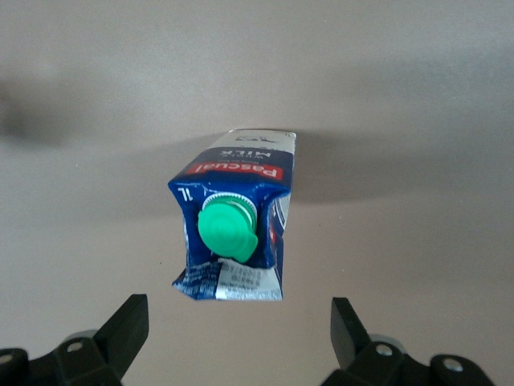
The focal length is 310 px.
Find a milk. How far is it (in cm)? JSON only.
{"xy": [237, 217], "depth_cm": 16.0}
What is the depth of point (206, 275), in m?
0.178
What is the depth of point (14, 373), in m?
0.095
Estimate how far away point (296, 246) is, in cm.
38.8
